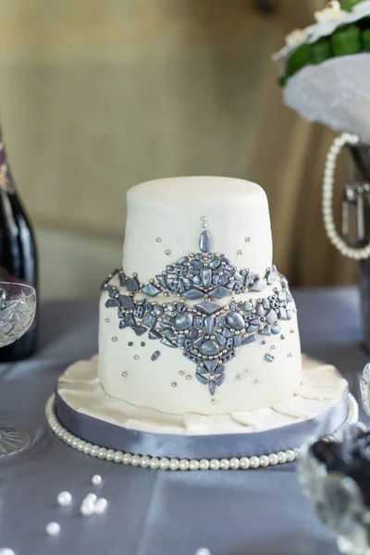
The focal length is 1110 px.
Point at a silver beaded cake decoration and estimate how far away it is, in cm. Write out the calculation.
Position in the image: (204, 316)
Edge pixels: (106, 302), (291, 314)
Size in pixels = √((291 − 106)² + (314 − 302)²) = 185 px
Real size ≈ 18.4 cm
Depth = focal length × real size / size in pixels = 1110 × 18.4 / 185 = 110.4 cm
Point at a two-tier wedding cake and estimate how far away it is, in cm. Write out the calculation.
Position in the image: (198, 340)
Edge pixels: (195, 468), (201, 177)
Size in pixels = √((201 − 195)² + (468 − 177)²) = 291 px
Real size ≈ 29.1 cm
Depth = focal length × real size / size in pixels = 1110 × 29.1 / 291 = 111.0 cm
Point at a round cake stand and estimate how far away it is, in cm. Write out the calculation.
Position in the image: (187, 463)
Edge pixels: (54, 433), (351, 425)
Size in pixels = √((351 − 54)² + (433 − 425)²) = 297 px
Real size ≈ 29.0 cm
Depth = focal length × real size / size in pixels = 1110 × 29.0 / 297 = 108.4 cm
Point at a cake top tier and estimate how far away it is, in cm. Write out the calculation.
Position in the image: (192, 215)
Edge pixels: (126, 227), (268, 219)
Size in pixels = √((268 − 126)² + (227 − 219)²) = 142 px
Real size ≈ 14.3 cm
Depth = focal length × real size / size in pixels = 1110 × 14.3 / 142 = 111.8 cm
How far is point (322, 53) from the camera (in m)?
1.303
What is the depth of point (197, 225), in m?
1.100
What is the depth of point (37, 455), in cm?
111.7
